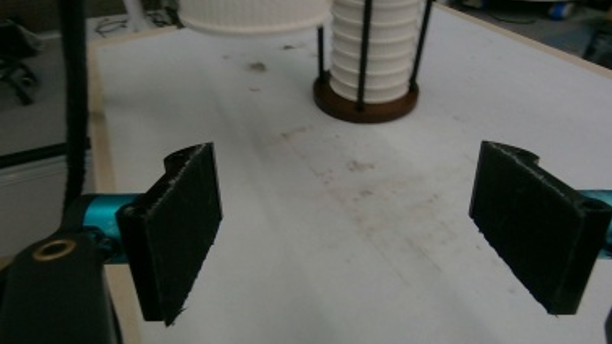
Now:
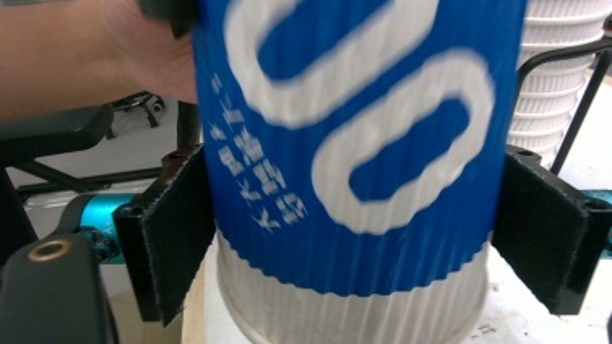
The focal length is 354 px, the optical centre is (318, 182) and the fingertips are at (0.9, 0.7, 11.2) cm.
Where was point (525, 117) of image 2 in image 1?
[378, 27]
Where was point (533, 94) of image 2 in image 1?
[381, 6]
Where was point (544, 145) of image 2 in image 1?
[398, 52]
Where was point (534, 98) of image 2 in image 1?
[383, 10]
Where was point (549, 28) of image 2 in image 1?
out of view
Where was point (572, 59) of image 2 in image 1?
out of view
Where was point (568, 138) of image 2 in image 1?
[417, 47]
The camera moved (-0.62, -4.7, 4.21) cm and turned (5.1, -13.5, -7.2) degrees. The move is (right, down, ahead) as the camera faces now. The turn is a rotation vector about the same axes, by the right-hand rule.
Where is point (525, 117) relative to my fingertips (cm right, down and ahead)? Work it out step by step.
Same point in image 1: (378, 27)
Lens distortion: small
Without the rotation = (378, 27) rotated by (-5.1, 13.5, 7.2) degrees = (484, 67)
Parallax in y = 67 - 117 = -50 px
Pixels from centre = 67 - 182 = -115 px
Depth = (focal length * move down - pixels from centre * move ahead) / parallax = (354 * (-4.7) - (-115) * 4.21) / (-50) = (-1663.8 - (-484.15)) / (-50) = -1179.65 / (-50) = 23.6 cm
Right of the camera = (x - centre x) * depth / focal length = (525 - 318) * 23.6 / 354 = 13.8 cm
Down from the camera = (y - centre y) * depth / focal length = (117 - 182) * 23.6 / 354 = -4.3 cm
Offset = (right, down, depth) - fingertips = (13.8, -4.3, 23.6) - (0.9, 0.7, 11.2) = (12.9, -5.0, 12.4) cm
Between the fingers? no
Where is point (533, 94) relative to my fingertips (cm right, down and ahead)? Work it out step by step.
Same point in image 1: (381, 6)
Lens distortion: small
Without the rotation = (381, 6) rotated by (-5.1, 13.5, 7.2) degrees = (489, 46)
Parallax in y = 46 - 94 = -48 px
Pixels from centre = 46 - 182 = -136 px
Depth = (focal length * move down - pixels from centre * move ahead) / parallax = (354 * (-4.7) - (-136) * 4.21) / (-48) = (-1663.8 - (-572.56)) / (-48) = -1091.24 / (-48) = 22.7 cm
Right of the camera = (x - centre x) * depth / focal length = (533 - 318) * 22.7 / 354 = 13.8 cm
Down from the camera = (y - centre y) * depth / focal length = (94 - 182) * 22.7 / 354 = -5.6 cm
Offset = (right, down, depth) - fingertips = (13.8, -5.6, 22.7) - (0.9, 0.7, 11.2) = (12.9, -6.3, 11.5) cm
Between the fingers? no
